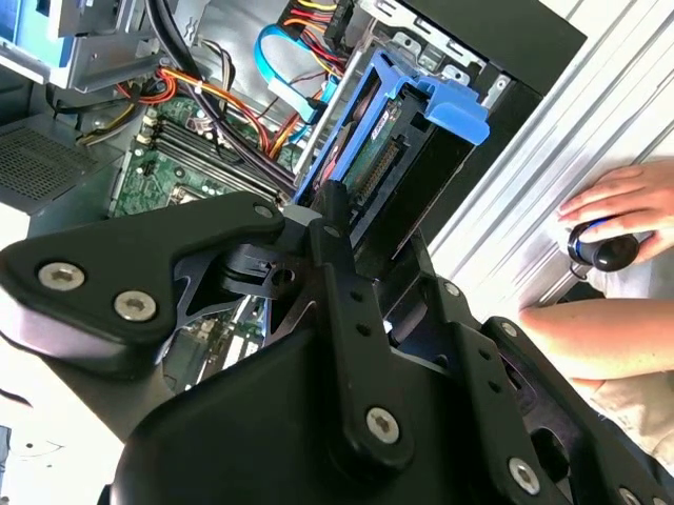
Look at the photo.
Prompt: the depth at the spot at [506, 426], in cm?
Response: 7.7

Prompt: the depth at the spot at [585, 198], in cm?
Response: 42.7

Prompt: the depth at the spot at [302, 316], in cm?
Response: 9.9

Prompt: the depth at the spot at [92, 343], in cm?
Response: 6.3

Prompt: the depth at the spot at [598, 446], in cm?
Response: 8.5

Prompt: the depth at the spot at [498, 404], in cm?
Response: 8.1

